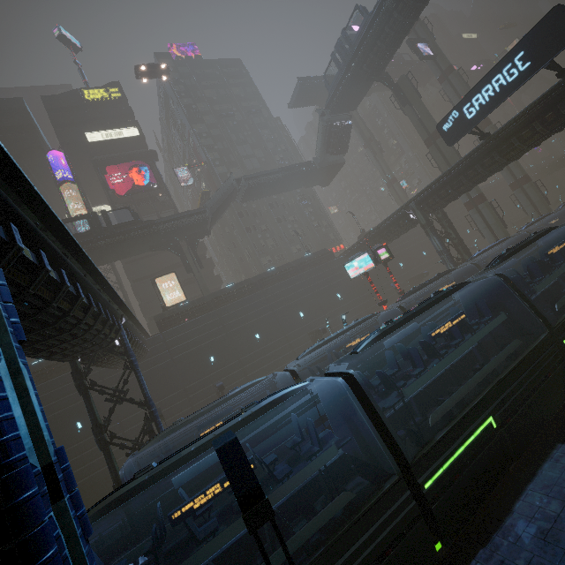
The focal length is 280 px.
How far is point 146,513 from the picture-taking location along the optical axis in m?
11.6

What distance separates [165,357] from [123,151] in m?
37.2

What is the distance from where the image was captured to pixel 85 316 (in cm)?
1032

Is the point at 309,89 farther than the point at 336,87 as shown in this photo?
Yes

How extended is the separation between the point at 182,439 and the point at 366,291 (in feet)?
91.6

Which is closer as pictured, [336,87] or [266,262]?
[336,87]

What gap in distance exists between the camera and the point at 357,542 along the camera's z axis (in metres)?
6.35

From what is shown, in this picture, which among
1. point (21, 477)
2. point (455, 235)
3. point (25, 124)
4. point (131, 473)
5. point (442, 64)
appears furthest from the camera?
point (25, 124)

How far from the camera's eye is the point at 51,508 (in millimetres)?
3447

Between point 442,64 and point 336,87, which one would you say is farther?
point 442,64

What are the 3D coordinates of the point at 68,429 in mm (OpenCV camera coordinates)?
(-18460, 12674, 24359)

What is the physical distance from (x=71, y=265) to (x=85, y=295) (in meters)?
1.86

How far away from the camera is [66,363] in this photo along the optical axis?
26016mm

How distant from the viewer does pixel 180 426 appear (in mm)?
12586

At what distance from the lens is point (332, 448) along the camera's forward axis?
702 centimetres

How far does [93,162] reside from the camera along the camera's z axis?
4241 centimetres

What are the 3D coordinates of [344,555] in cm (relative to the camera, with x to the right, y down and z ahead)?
(136, 598, 619)

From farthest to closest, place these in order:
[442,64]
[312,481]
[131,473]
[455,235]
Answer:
[442,64] > [455,235] > [131,473] > [312,481]

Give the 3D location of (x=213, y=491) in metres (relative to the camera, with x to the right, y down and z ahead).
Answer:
(-1.46, 4.39, 5.95)

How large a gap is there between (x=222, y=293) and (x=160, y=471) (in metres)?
26.7

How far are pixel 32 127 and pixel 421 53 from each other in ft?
186

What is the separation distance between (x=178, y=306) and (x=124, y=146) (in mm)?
32854

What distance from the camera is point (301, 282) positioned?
35688 millimetres
